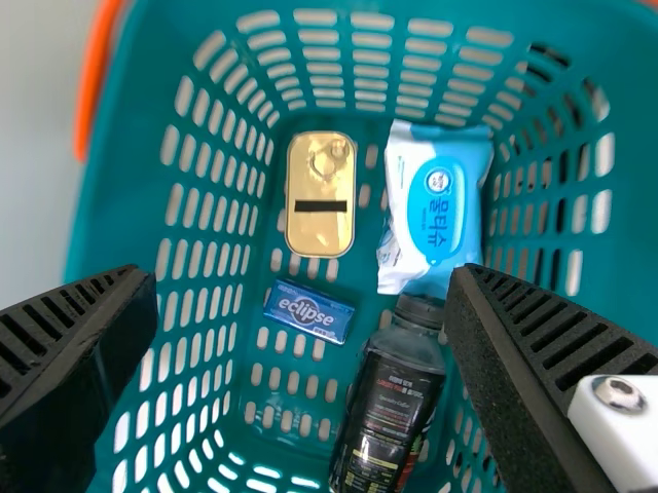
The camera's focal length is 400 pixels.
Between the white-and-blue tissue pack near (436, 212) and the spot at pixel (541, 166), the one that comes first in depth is the spot at pixel (541, 166).
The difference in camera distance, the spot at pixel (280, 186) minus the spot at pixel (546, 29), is 16 cm.
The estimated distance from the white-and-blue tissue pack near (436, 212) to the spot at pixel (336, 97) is 12 cm.
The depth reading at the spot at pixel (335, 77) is 30 cm.
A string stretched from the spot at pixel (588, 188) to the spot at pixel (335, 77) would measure 19 cm.
